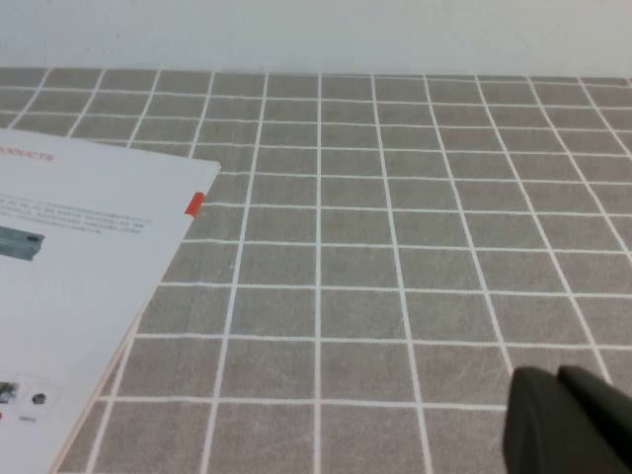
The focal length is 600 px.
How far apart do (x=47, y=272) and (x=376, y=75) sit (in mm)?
343

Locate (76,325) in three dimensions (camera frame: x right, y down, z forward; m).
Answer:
(-0.122, 0.039, 0.310)

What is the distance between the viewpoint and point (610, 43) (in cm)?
54.2

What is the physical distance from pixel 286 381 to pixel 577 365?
145mm

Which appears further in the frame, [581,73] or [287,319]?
[581,73]

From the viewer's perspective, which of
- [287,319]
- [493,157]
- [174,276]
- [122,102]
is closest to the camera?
[287,319]

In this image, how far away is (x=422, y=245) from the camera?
37.1 cm

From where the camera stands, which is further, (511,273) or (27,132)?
(27,132)

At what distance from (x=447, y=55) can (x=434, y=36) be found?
24 mm

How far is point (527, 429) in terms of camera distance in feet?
0.334

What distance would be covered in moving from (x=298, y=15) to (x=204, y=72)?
0.324ft

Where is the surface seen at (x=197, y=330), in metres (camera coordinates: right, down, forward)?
(-0.061, 0.042, 0.311)

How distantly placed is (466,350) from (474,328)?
0.65 inches

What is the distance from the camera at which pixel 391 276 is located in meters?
0.347

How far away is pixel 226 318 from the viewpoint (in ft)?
1.043

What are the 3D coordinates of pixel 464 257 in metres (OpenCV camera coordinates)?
(0.091, 0.004, 0.363)

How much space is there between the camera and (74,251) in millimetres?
353

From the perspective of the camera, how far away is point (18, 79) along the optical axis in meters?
0.520

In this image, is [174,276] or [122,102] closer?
[174,276]

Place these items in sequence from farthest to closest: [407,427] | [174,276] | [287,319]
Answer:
[174,276] > [287,319] > [407,427]

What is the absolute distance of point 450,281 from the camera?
1.134ft

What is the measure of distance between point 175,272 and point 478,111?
0.992 ft

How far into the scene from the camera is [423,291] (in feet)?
1.110
